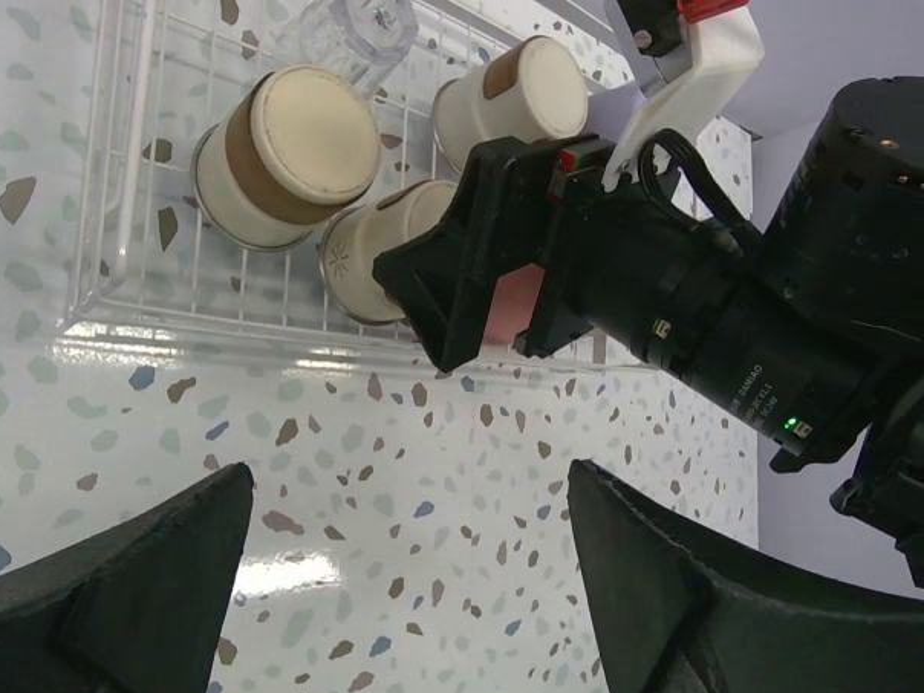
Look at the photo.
Prompt: how far is the small cup at (292, 156) off the gripper centerline, left or right?
Response: Approximately 59mm to the left.

Prompt: sideways move needed to align with the beige cup at (378, 228)?
Response: Around 26mm to the left.

Prompt: how far forward along the approach axis is the small cup at (292, 156) relative to the finger tips
Response: The small cup at (292, 156) is 170mm ahead.

